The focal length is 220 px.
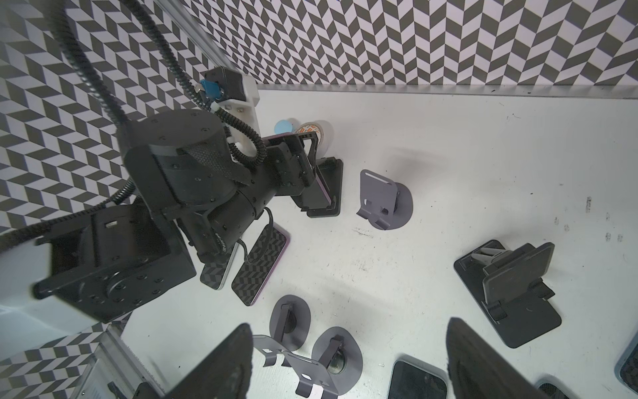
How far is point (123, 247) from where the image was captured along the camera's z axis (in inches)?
6.56

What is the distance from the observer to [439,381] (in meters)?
0.28

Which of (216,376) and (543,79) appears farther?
(543,79)

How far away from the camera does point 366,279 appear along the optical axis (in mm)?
367

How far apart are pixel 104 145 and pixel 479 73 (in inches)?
30.68

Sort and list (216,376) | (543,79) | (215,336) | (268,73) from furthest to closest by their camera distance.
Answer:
(268,73) → (215,336) → (543,79) → (216,376)

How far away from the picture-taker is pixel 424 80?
0.44 m

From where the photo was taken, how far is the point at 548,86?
0.36 metres

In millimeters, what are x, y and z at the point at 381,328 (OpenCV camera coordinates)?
(62, 168, 336)

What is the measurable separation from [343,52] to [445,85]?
21.5 centimetres

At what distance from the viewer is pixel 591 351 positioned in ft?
0.81

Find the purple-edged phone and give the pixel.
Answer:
(324, 187)

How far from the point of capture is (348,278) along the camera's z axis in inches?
14.89

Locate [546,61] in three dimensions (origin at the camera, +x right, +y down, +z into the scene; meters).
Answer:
(0.310, -0.211, 0.333)

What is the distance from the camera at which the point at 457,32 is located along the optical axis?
34.8 centimetres

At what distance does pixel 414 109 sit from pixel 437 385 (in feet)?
1.39

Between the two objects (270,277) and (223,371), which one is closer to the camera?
(223,371)

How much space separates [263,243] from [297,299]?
12.7 cm
